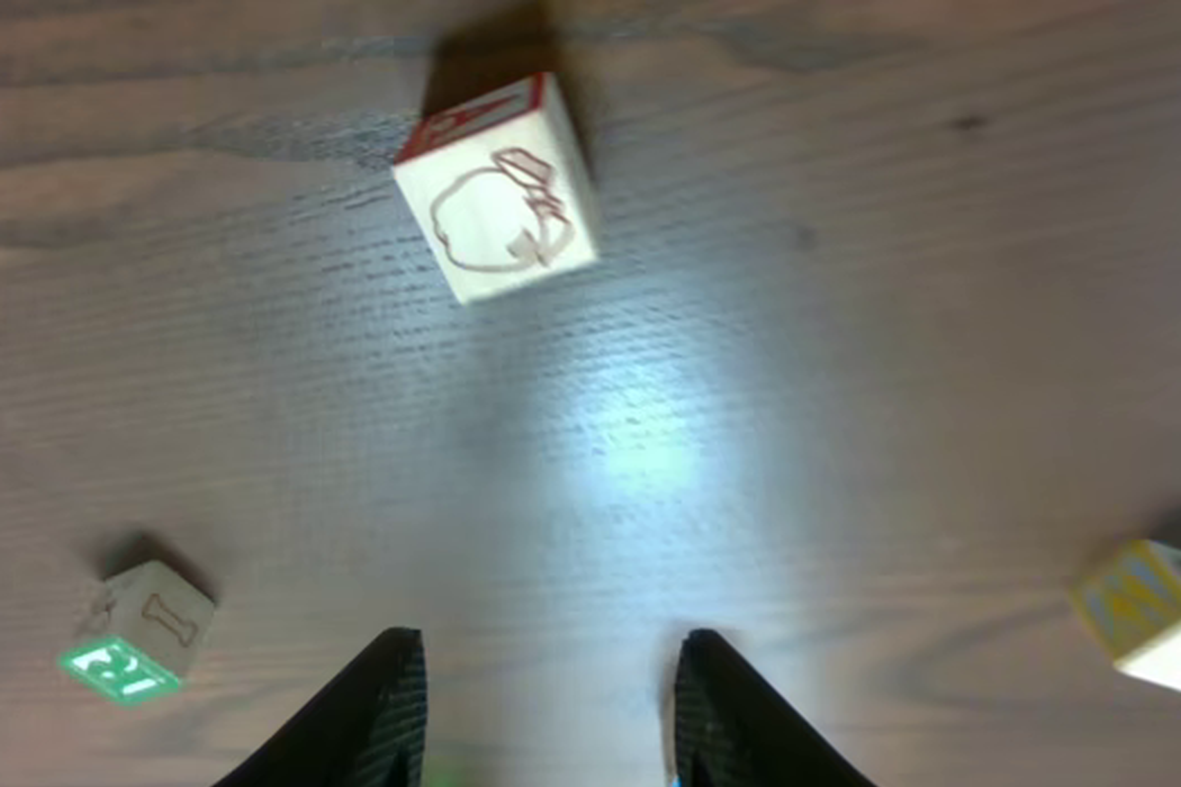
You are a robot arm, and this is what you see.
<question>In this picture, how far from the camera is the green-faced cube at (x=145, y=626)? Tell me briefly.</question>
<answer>The estimated depth of the green-faced cube at (x=145, y=626) from the camera is 228 mm.</answer>
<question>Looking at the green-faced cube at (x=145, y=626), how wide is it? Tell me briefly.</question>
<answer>The real-world width of the green-faced cube at (x=145, y=626) is close to 36 mm.</answer>
